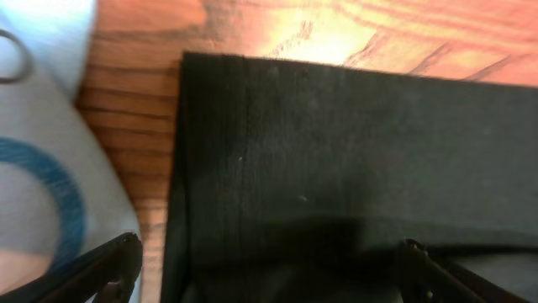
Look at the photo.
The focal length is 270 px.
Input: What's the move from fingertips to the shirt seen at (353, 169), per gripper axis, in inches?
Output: 1.4in to the right, 0.6in up, 1.2in forward
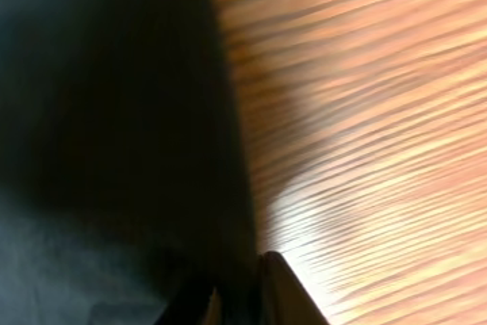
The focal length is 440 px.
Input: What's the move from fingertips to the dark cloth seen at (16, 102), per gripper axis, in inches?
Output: 3.1in to the left, 0.4in up, 2.8in forward
